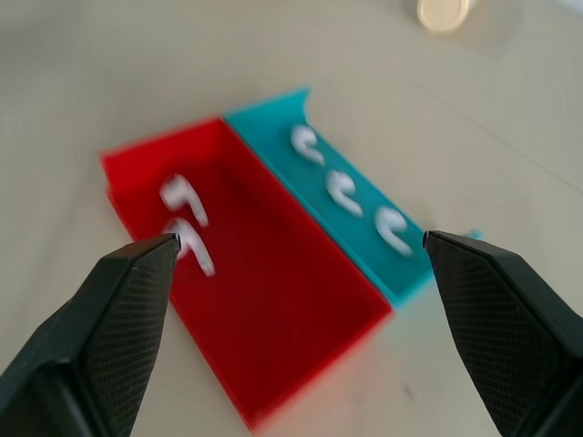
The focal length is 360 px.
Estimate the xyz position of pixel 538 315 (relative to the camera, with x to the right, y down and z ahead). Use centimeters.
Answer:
(4.4, 1.7, 6.1)

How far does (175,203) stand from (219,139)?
6.3cm

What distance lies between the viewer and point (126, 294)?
6.8 centimetres

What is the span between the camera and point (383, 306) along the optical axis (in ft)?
0.641

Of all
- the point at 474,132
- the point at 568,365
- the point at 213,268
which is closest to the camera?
the point at 568,365

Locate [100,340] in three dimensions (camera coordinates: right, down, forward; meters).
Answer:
(-0.032, 0.021, 0.060)

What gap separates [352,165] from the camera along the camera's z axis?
29.9 cm

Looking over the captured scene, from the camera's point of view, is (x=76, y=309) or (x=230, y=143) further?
(x=230, y=143)

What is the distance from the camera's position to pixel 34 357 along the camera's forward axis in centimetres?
5.6

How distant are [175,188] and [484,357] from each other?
0.219m

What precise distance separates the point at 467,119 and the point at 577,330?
37.3cm

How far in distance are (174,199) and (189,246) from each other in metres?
0.038

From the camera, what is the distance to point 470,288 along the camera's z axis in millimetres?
78

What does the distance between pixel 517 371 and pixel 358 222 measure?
0.204 meters

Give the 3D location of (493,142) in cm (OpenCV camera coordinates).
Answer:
(20.9, -7.7, 36.0)

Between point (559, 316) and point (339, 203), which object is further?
point (339, 203)

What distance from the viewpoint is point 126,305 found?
0.068 metres

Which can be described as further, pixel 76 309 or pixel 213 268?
pixel 213 268

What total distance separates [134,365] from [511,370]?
0.072 m

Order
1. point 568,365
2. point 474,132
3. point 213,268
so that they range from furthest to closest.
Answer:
point 474,132 > point 213,268 > point 568,365

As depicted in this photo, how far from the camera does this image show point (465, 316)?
0.080 m

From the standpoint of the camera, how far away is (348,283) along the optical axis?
221 mm

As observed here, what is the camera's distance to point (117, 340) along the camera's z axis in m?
0.065
